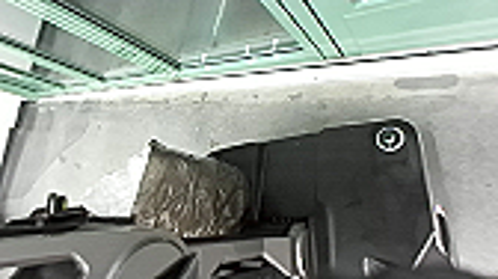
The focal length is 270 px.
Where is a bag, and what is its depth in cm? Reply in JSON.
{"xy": [188, 194], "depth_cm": 59.4}
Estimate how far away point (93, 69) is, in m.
1.768
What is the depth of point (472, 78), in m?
0.727
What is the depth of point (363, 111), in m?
0.869
